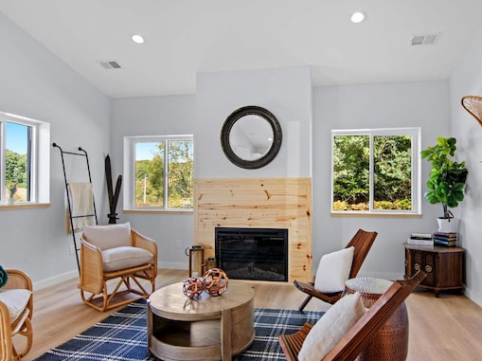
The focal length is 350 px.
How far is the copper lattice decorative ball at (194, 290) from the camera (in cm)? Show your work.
Edge pixels: (193, 277), (193, 300)
Physical size ≈ 16.1 cm
Size in the image = 300 - 277 = 23 px
Depth = focal length · physical size / size in the image = 350 · 16.1 / 23 = 245.0 cm
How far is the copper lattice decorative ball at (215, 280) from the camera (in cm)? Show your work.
Edge pixels: (215, 267), (215, 296)
Physical size ≈ 20.9 cm
Size in the image = 296 - 267 = 29 px
Depth = focal length · physical size / size in the image = 350 · 20.9 / 29 = 252.2 cm
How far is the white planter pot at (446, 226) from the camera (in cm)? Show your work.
Edge pixels: (437, 223), (456, 223)
Physical size ≈ 22.6 cm
Size in the image = 456 - 437 = 19 px
Depth = focal length · physical size / size in the image = 350 · 22.6 / 19 = 416.3 cm
